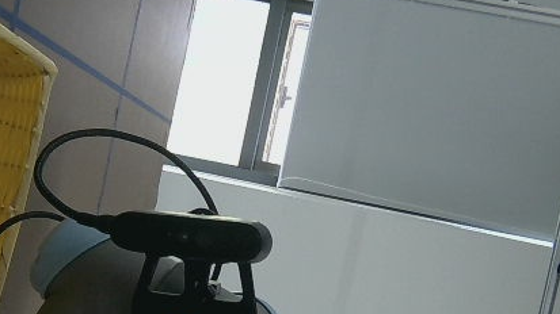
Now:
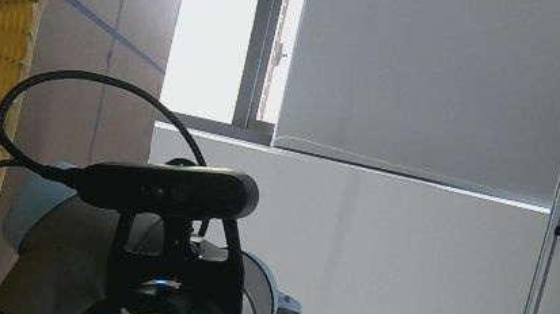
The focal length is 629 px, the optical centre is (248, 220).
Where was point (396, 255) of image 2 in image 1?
[404, 293]
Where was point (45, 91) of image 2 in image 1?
[57, 151]
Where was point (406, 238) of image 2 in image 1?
[413, 276]
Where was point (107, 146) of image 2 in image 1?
[115, 197]
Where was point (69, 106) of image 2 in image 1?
[79, 162]
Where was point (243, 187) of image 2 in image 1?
moved
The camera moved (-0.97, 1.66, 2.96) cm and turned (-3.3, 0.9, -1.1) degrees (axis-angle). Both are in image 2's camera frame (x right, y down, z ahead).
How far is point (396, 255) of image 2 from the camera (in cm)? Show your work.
Same point in image 1: (404, 293)
Lens distortion: small
With the camera's turn undone = (404, 293) rotated by (3.3, -0.9, 1.1) degrees = (392, 259)
Disparity in x = 392 − 396 = -4 px, too small to triangulate
Depth ≈ 248.3 cm
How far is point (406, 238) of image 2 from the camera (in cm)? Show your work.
Same point in image 1: (413, 276)
Lens distortion: small
With the camera's turn undone = (413, 276) rotated by (3.3, -0.9, 1.1) degrees = (401, 243)
Disparity in x = 401 − 406 = -5 px, too small to triangulate
Depth ≈ 247.5 cm
